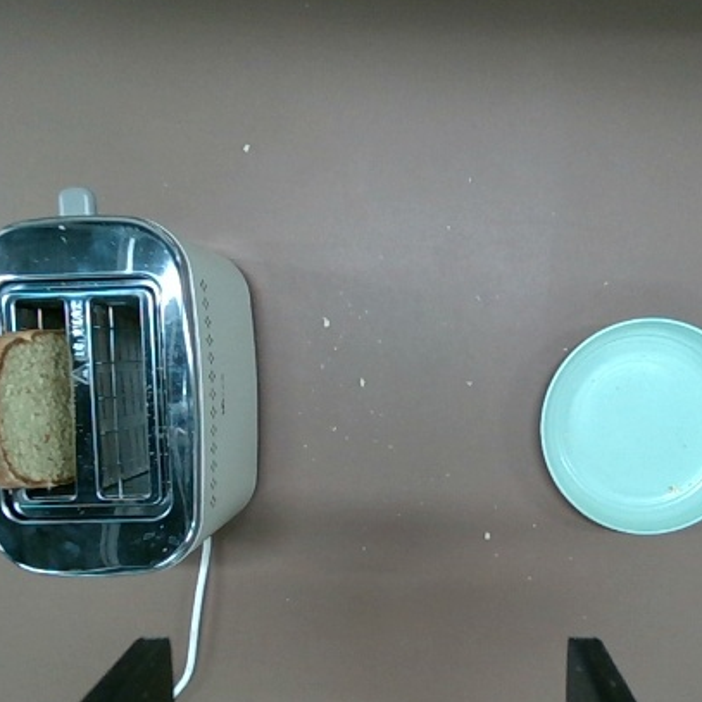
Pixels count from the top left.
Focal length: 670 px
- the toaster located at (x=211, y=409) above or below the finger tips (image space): above
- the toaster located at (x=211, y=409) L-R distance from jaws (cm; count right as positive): -13.7
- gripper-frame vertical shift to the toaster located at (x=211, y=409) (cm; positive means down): -2.6
